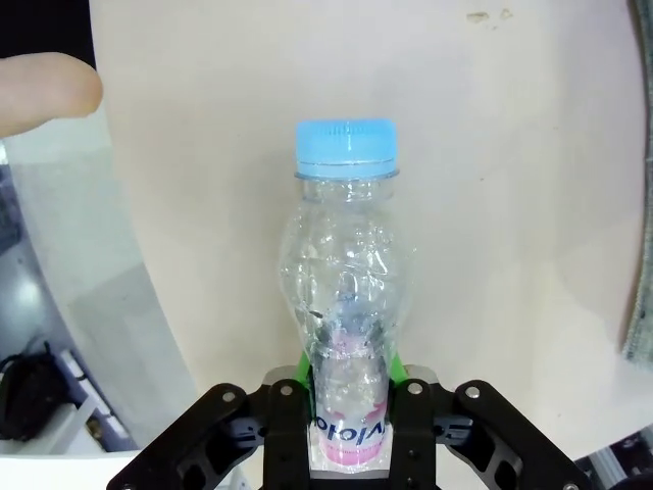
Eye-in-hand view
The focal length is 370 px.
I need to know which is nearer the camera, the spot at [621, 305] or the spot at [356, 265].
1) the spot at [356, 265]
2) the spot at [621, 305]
1
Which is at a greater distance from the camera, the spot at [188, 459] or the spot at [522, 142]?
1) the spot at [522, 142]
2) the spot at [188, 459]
1
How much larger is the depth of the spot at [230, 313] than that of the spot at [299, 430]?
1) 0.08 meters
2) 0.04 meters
1
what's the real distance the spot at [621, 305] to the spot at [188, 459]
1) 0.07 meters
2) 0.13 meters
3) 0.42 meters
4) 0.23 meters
4
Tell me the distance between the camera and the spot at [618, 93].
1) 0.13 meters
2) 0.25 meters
1
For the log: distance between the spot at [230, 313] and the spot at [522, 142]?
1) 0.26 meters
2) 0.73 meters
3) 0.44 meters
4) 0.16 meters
4
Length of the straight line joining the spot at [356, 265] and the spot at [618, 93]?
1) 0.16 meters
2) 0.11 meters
1
